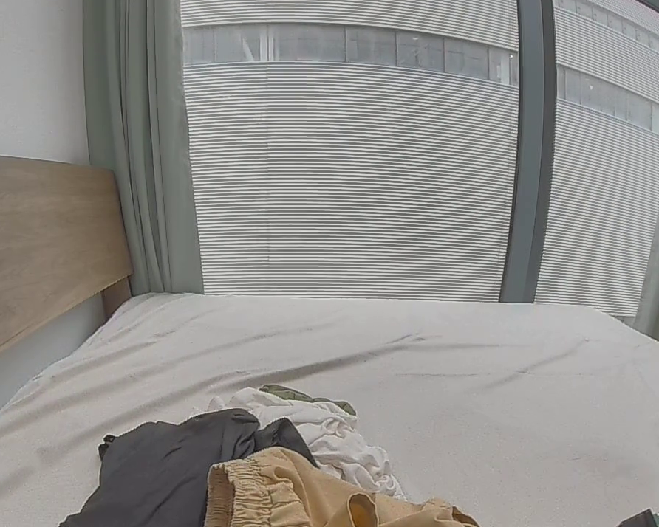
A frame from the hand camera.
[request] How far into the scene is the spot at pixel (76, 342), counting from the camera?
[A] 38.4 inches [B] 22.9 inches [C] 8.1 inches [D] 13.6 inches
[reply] [A]
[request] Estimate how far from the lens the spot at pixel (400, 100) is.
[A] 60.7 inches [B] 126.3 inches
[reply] [A]
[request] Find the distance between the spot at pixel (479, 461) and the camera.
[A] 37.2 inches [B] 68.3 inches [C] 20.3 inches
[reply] [C]
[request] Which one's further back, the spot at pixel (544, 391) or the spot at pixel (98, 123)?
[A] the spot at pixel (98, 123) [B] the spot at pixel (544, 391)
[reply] [A]
